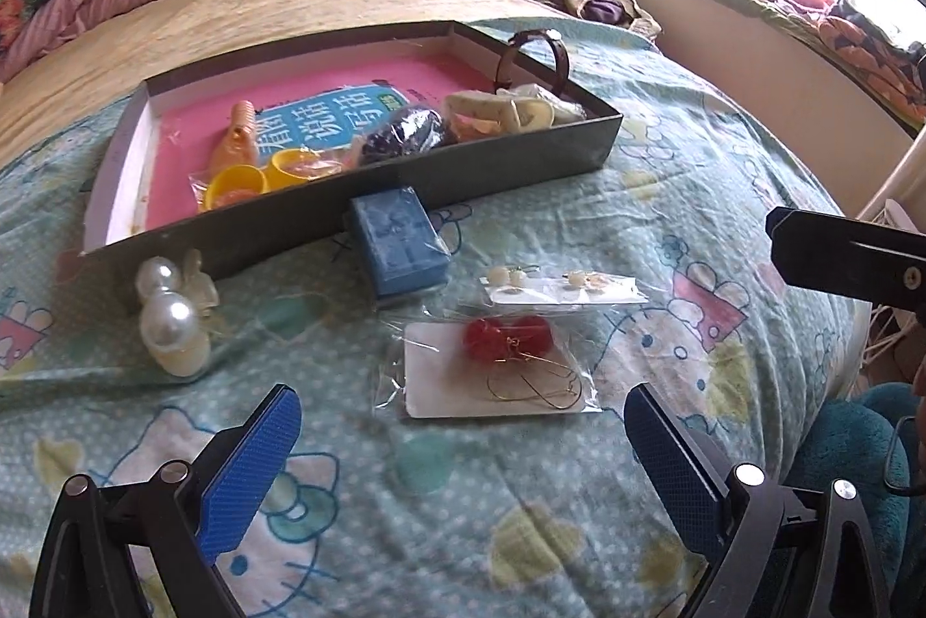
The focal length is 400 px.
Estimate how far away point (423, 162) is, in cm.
16.9
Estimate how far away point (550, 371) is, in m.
0.150
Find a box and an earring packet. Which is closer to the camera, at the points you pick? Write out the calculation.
Box: at (525, 153), depth: about 20.0 cm
Earring packet: at (499, 370), depth: about 14.7 cm
Comparison: 14.7 < 20.0
Answer: earring packet
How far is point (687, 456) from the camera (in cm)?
7.1
